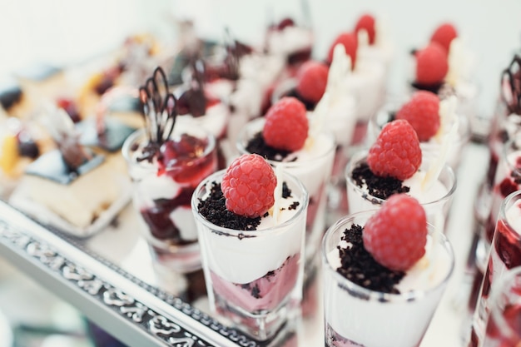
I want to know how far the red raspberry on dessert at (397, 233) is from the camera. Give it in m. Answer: About 0.264 m from the camera.
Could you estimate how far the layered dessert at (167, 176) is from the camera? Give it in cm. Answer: Roughly 34.3 cm.
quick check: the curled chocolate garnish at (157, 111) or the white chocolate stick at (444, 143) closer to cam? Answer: I'd say the white chocolate stick.
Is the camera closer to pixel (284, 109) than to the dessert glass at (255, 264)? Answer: no
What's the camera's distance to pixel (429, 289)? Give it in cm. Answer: Around 26.6 cm.
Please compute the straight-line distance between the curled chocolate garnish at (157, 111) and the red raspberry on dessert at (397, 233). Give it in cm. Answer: My estimate is 14.3 cm.
